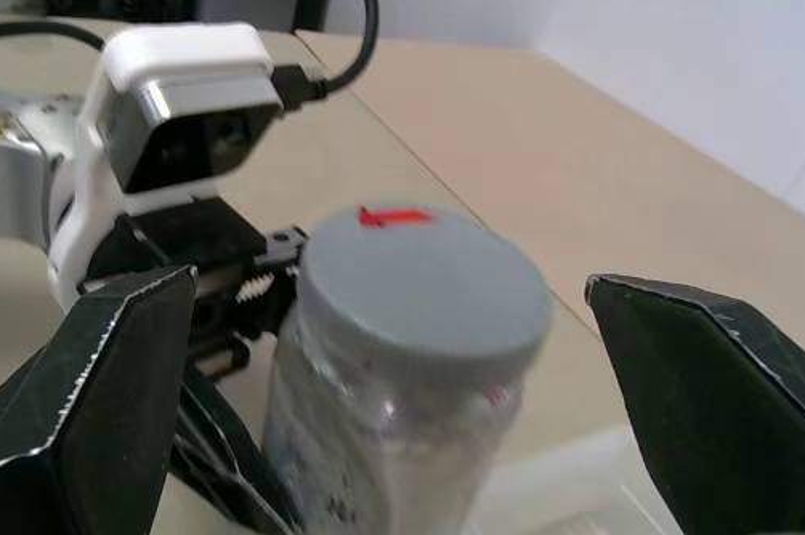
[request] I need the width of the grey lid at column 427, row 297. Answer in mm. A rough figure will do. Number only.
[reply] 48
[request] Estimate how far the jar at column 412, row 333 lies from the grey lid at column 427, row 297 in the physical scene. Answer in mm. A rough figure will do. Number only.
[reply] 10
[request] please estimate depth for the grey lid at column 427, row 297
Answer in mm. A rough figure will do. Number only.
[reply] 119
